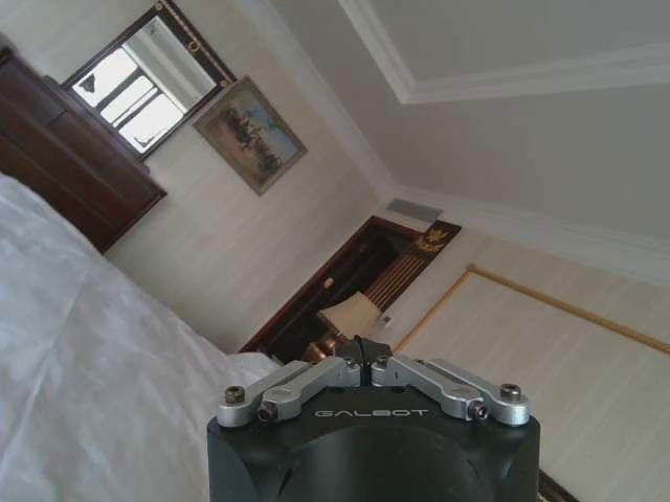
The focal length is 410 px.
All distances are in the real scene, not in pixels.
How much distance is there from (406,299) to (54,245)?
232.1cm

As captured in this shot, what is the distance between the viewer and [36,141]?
97.48 inches

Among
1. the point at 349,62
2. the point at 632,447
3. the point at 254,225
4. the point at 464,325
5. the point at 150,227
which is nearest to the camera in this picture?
the point at 632,447

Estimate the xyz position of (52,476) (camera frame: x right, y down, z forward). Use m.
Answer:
(-0.373, 0.287, 0.539)

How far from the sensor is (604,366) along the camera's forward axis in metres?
1.951

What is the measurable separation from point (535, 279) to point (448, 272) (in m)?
0.629

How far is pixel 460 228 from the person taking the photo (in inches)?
126.65

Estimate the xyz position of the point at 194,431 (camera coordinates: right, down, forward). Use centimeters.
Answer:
(-33.3, 40.5, 95.7)

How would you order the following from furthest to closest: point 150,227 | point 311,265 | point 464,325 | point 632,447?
point 311,265 > point 150,227 > point 464,325 > point 632,447

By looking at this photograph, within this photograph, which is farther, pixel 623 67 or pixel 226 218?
pixel 226 218

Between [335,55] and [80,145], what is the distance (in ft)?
6.143

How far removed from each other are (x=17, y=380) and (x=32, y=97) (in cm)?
247.2

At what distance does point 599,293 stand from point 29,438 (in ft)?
8.065

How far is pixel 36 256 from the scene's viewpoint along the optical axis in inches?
40.52

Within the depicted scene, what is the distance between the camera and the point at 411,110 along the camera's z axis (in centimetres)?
293.8

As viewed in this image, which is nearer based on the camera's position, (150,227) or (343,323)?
(343,323)

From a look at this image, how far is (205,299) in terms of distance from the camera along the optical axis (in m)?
3.688

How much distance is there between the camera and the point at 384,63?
2774 millimetres

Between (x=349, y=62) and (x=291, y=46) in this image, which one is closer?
(x=349, y=62)

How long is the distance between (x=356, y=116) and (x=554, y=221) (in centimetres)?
187.0

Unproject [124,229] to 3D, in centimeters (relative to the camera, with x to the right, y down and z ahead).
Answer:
(-146.3, -19.3, 282.1)

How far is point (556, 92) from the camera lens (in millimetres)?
1932

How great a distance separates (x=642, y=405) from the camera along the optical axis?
1762mm
